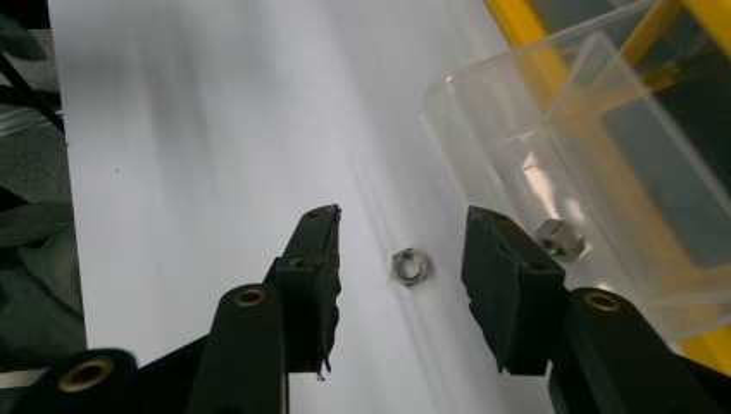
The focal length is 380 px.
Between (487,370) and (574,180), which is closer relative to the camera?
(487,370)

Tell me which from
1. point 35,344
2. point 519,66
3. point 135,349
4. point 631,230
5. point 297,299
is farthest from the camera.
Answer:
point 35,344

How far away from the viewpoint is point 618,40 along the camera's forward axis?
0.17 m

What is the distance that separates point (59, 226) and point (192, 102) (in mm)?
240

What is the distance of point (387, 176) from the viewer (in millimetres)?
254

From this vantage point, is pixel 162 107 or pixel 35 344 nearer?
pixel 162 107

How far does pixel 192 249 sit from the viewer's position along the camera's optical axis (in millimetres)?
252

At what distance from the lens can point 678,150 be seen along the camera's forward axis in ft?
0.46

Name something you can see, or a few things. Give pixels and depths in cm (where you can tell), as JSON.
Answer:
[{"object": "clear plastic drawer", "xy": [585, 173]}, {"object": "small steel hex nut", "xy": [411, 266], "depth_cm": 23.2}]

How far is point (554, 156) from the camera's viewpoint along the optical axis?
245mm

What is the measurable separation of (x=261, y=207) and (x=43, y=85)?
4.094 feet

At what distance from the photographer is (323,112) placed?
0.28m

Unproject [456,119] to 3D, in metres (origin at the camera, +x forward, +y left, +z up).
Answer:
(0.150, -0.036, 0.035)

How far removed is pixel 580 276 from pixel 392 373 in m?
0.12

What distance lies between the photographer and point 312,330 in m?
0.07

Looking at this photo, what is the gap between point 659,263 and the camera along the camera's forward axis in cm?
19.4

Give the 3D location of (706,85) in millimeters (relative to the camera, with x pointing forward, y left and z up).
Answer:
(213, -195, 69)

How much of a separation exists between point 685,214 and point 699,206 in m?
0.01
